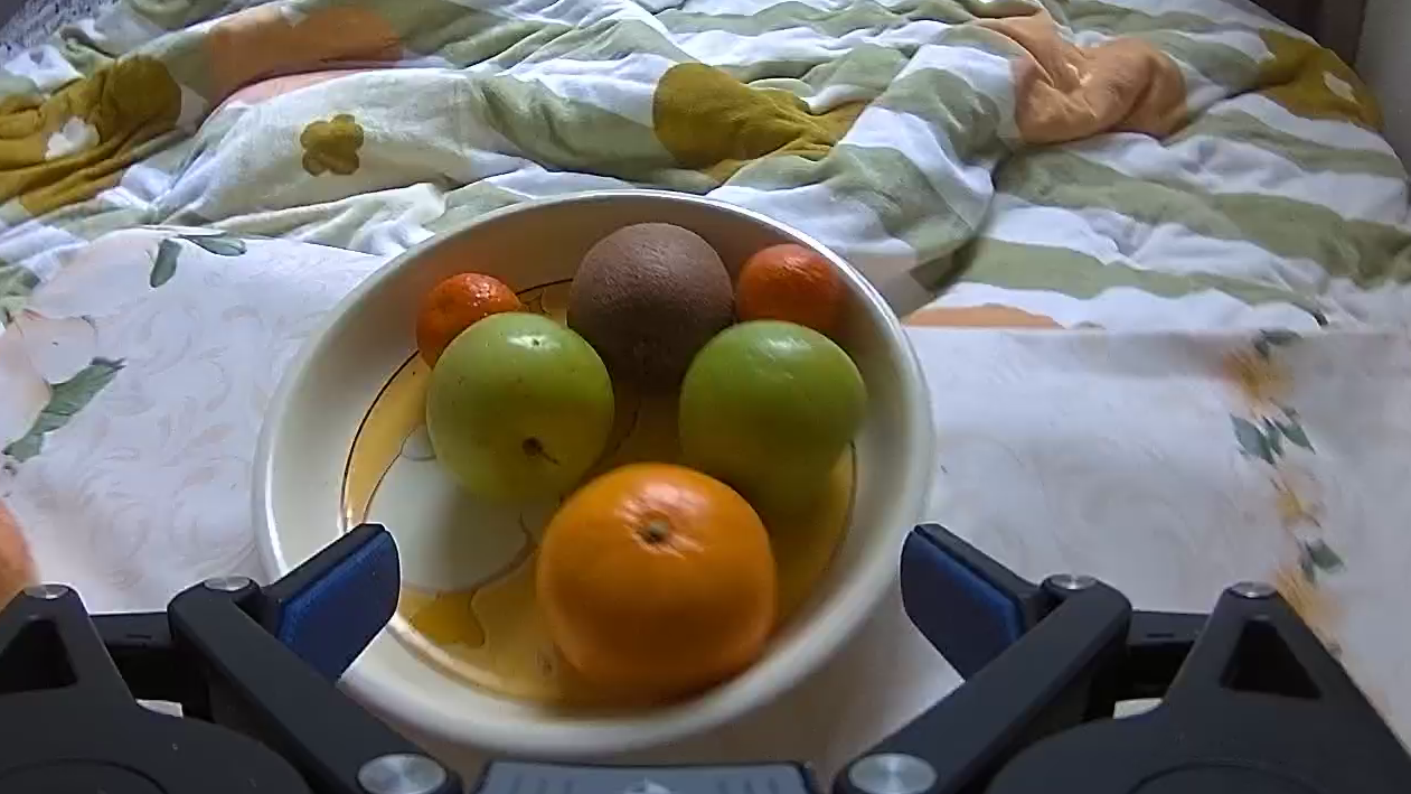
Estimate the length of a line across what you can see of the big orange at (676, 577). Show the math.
True span ≈ 5.8 cm
Opposite edges: (535, 611), (773, 555)
Apparent span = sqrt((773 - 535)^2 + (611 - 555)^2) = 244 px
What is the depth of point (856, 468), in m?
0.23
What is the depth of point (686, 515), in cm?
18.3
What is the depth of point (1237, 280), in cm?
50.1
